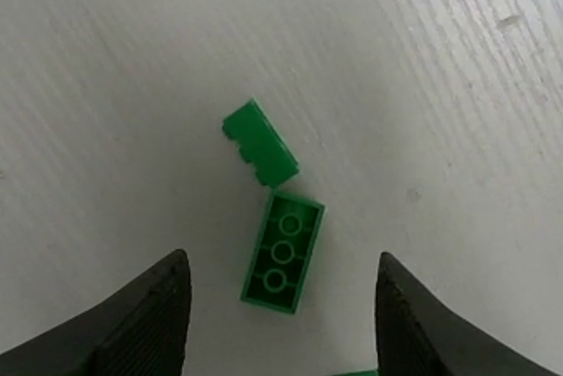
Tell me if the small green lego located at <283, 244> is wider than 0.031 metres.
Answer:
no
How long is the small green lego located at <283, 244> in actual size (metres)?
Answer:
around 0.03 metres
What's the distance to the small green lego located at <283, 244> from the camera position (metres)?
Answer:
around 0.18 metres
